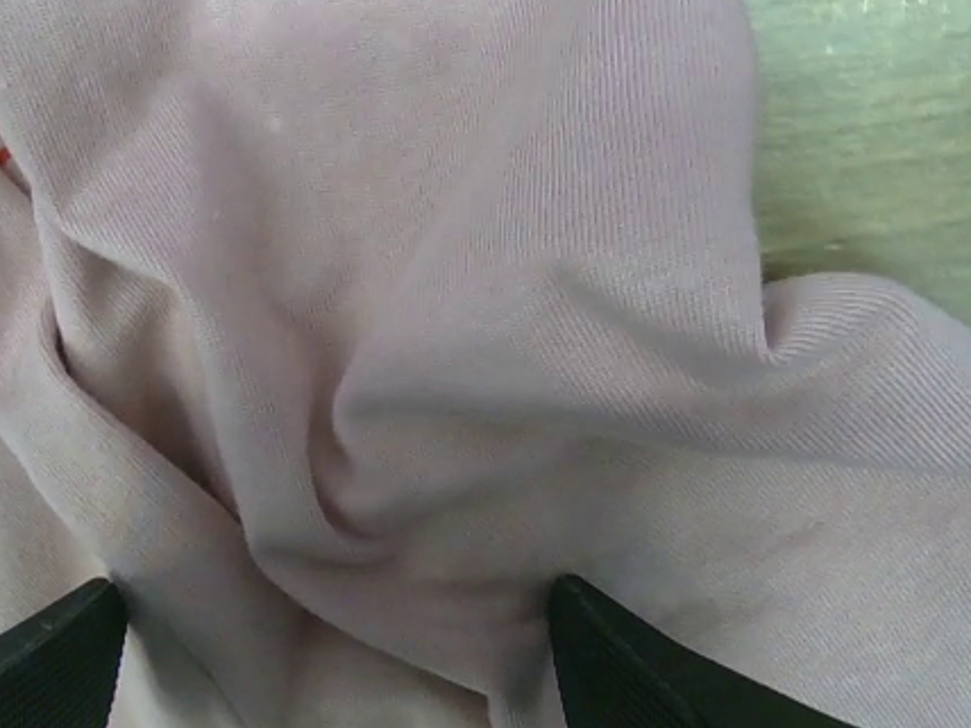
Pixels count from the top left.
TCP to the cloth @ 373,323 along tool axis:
1in
